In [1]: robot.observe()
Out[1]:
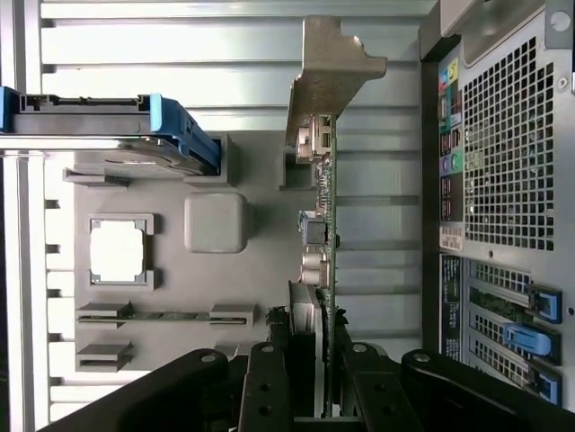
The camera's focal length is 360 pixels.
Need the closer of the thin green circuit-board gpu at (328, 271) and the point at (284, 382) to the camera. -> the point at (284, 382)
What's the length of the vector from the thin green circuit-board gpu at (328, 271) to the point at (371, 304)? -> around 0.193 m
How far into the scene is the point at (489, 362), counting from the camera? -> around 0.257 m
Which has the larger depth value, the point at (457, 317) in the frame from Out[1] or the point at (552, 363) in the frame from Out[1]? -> the point at (457, 317) in the frame from Out[1]
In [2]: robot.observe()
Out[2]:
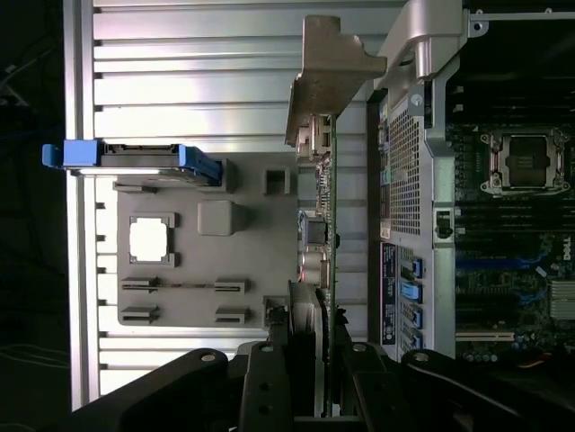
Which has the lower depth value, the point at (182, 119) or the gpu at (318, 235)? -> the gpu at (318, 235)
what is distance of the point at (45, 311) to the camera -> around 1.323 m
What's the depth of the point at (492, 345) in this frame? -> around 0.404 m
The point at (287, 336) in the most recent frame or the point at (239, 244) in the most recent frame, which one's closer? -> the point at (287, 336) in the most recent frame
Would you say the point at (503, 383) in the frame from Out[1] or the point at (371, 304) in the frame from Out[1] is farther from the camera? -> the point at (371, 304) in the frame from Out[1]
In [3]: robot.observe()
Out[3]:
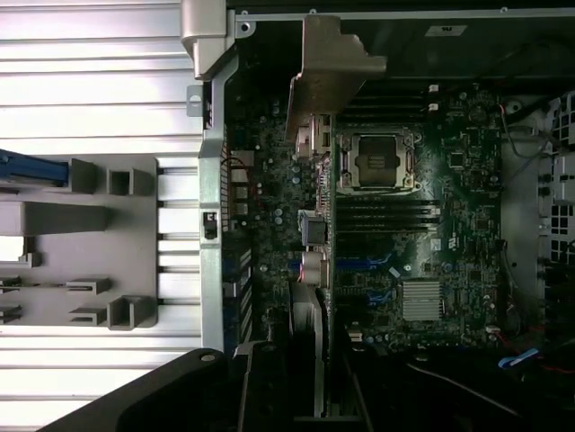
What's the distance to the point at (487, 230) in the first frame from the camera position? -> around 0.231 m
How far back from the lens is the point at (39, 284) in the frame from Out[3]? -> around 0.420 m
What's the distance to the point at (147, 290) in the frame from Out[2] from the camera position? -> around 0.403 m
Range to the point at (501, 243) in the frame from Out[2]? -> around 0.404 m
